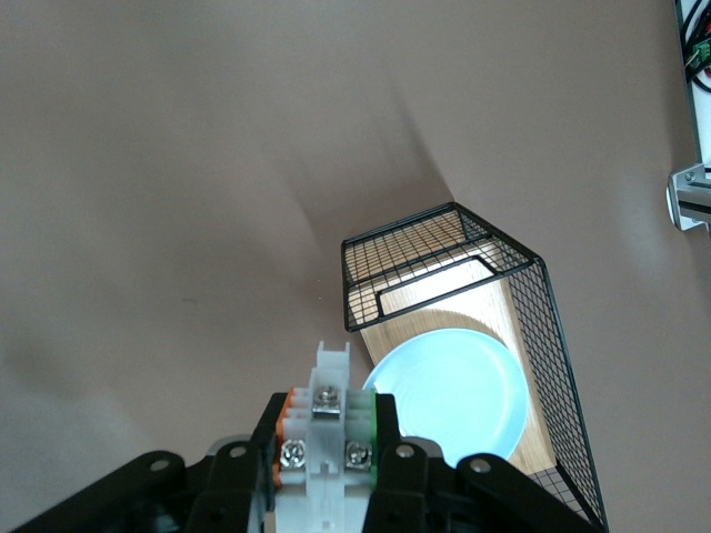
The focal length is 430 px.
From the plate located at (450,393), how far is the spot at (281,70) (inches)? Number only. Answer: 16.1
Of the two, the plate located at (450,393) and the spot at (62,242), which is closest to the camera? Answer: plate located at (450,393)
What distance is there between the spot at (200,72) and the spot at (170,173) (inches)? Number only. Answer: 4.9
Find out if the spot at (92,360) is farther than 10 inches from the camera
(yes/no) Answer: yes
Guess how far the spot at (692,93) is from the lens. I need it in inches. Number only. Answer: 20.7
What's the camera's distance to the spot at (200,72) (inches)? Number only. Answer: 19.5
